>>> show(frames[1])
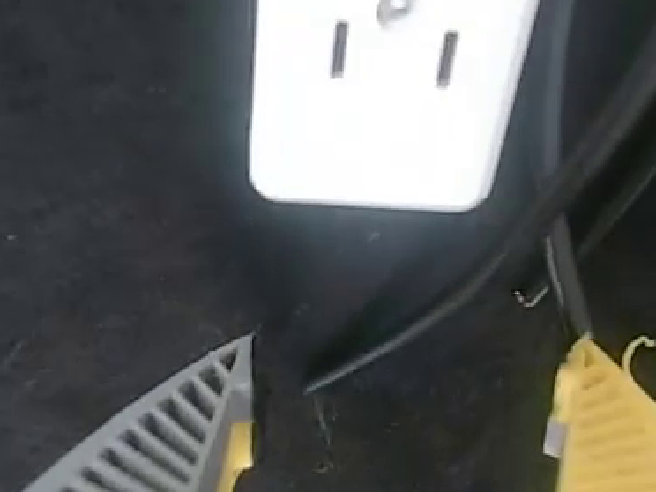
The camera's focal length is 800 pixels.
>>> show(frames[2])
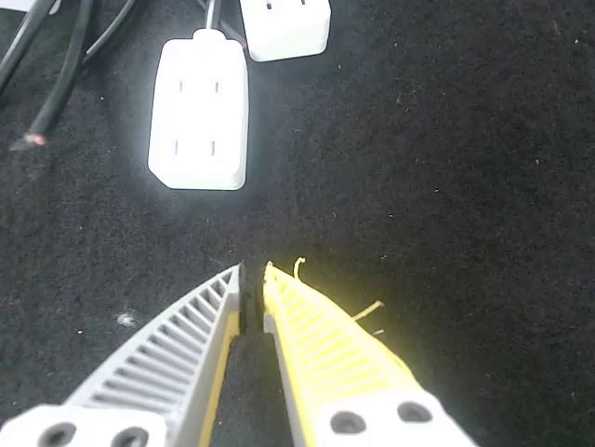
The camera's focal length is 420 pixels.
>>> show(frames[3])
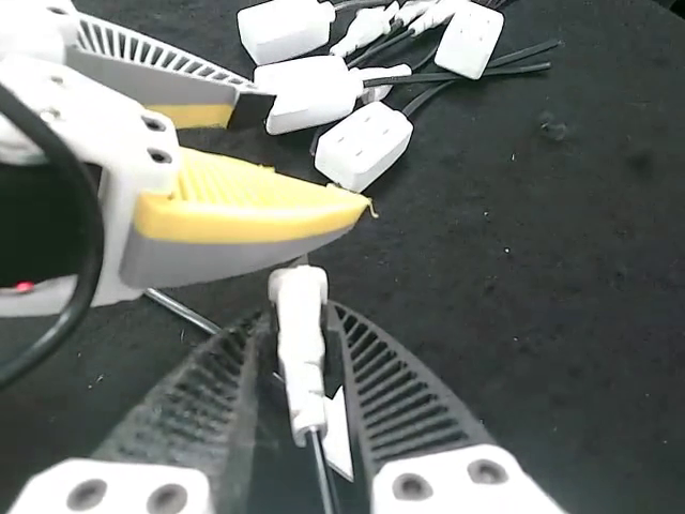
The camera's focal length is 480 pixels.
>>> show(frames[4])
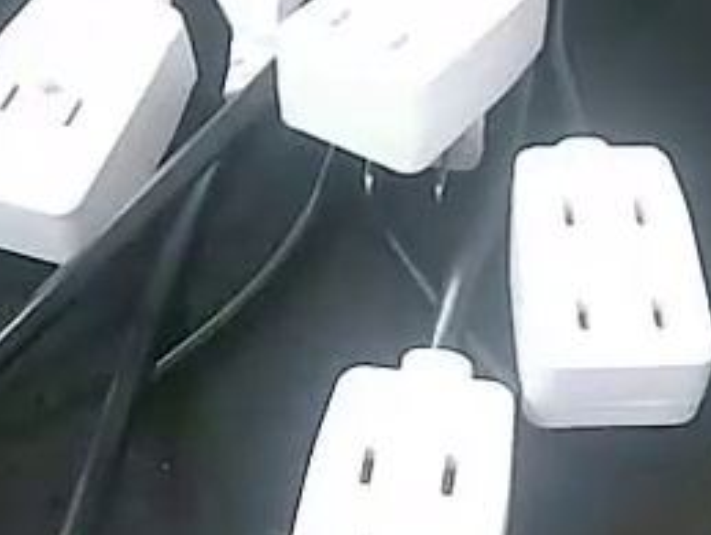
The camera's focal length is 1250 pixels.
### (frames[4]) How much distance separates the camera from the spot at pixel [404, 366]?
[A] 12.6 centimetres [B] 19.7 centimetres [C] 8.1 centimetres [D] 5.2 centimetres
B

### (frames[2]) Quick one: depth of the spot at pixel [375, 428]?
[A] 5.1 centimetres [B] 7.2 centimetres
B

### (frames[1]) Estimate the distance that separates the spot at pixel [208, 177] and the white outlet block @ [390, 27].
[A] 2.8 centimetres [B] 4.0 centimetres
B

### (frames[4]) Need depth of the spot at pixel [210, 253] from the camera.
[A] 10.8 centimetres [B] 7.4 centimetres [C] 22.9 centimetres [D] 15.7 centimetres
C

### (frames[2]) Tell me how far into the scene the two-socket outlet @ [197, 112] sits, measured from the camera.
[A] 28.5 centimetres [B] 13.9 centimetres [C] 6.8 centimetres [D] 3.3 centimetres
B

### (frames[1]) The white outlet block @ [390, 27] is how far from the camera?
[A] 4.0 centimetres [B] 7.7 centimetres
B

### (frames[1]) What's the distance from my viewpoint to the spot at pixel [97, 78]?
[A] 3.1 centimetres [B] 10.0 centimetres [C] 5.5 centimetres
B

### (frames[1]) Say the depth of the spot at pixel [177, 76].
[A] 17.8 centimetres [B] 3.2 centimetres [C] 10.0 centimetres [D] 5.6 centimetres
C

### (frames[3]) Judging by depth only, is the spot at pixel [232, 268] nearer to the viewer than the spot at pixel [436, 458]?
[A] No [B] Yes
A

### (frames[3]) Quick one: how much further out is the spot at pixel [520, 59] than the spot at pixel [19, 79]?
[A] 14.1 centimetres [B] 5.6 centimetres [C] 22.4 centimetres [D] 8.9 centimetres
C

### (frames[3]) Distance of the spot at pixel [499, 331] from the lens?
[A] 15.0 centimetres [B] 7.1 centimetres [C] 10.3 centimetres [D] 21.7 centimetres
D

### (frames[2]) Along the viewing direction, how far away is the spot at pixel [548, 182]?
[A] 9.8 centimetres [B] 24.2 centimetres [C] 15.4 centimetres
C

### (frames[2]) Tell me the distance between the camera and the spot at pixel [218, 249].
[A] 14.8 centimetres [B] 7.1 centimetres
A

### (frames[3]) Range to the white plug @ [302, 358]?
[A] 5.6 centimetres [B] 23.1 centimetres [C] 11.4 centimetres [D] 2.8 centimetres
C

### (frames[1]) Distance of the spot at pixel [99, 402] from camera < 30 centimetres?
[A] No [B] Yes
B

